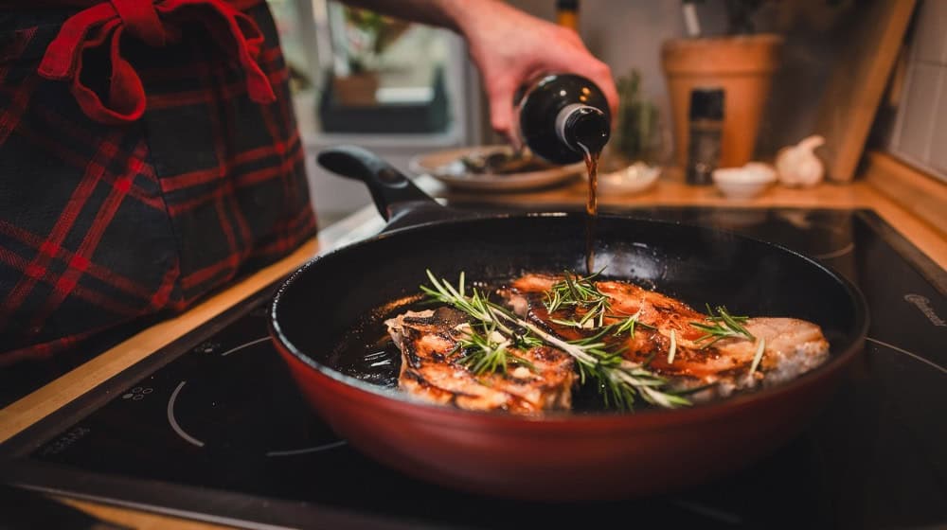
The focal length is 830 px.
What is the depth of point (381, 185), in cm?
61.3
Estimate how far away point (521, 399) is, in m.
0.375
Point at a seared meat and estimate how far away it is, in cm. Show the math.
Pixel: (688, 348)
Opposite edges: (501, 291), (816, 365)
Apparent span = √((816 - 501)² + (365 - 291)²) = 324 px
Actual span ≈ 16.7 cm
Depth = focal length · actual span / apparent span = 830 · 16.7 / 324 = 42.8 cm
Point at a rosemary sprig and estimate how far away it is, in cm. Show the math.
Pixel: (582, 350)
Opposite edges: (427, 274), (688, 403)
Apparent span = √((688 - 427)² + (403 - 274)²) = 291 px
Actual span ≈ 14.4 cm
Depth = focal length · actual span / apparent span = 830 · 14.4 / 291 = 41.1 cm
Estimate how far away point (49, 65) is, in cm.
42.3
